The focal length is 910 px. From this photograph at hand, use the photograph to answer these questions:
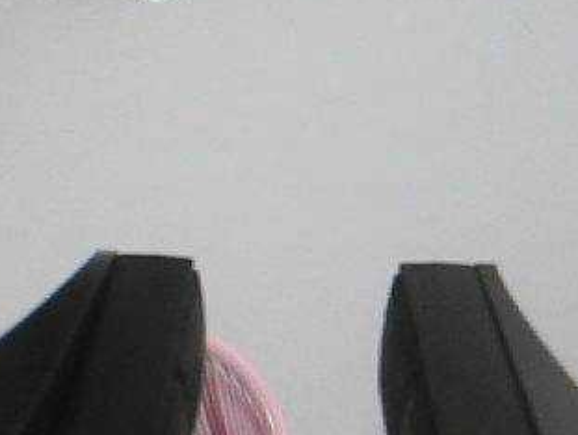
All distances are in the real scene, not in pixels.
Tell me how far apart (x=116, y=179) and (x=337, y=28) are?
0.448ft

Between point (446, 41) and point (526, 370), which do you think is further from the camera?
point (446, 41)

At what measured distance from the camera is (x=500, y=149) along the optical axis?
0.402m

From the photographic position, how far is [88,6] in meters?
0.475

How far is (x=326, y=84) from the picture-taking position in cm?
43.1

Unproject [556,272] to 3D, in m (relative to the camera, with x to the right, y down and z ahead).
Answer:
(0.106, 0.021, 0.365)

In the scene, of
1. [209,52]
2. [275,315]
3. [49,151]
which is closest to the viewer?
[275,315]

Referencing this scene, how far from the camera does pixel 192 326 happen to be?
0.106 metres

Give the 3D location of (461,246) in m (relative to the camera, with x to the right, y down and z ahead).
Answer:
(0.070, 0.011, 0.374)

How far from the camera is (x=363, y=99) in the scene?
0.424 m

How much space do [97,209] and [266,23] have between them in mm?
134

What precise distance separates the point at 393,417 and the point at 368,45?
1.163 feet

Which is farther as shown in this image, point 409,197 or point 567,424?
point 409,197

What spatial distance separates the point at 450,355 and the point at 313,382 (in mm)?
252

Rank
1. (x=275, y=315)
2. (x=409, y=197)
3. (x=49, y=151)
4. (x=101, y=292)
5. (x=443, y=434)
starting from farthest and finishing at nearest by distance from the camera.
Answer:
(x=49, y=151), (x=409, y=197), (x=275, y=315), (x=101, y=292), (x=443, y=434)

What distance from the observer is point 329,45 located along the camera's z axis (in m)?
0.447

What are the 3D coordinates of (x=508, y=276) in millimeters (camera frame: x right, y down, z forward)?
(87, 23, 365)

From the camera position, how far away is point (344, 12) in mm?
460

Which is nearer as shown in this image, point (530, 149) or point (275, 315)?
point (275, 315)

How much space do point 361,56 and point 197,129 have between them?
0.089m

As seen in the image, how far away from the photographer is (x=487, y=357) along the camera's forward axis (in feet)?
0.316

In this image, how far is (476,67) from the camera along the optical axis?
0.432 m

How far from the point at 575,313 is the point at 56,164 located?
22.9 centimetres
